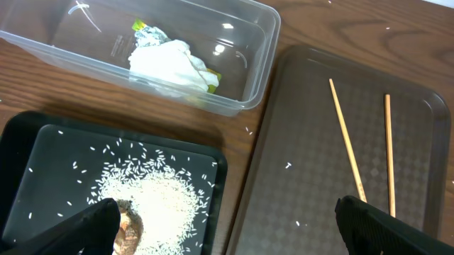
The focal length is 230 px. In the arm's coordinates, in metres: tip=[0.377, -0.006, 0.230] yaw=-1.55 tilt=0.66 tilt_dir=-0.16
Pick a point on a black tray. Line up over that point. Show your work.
Black tray: at (47, 141)
Where the gripper would land: (204, 183)
Gap right in the image ≈ -0.214 m
Gap up in the image ≈ 0.055 m
Image right, in the arm's axes = (cos(yaw), sin(yaw)) = (cos(-1.55), sin(-1.55)) = (0.021, -1.000)
Image up, in the arm's axes = (-sin(yaw), cos(yaw)) = (1.000, 0.021)
Move = gap right · image right + gap up · image up = -0.214 · (0.021, -1.000) + 0.055 · (1.000, 0.021) = (0.051, 0.215) m
New position = tip + move = (0.377, -0.006) + (0.051, 0.215) = (0.428, 0.209) m
Length of the move = √(0.051² + 0.215²) = 0.221 m
Lined up to begin with (within 0.02 m)? 0.221 ≥ 0.02, so no
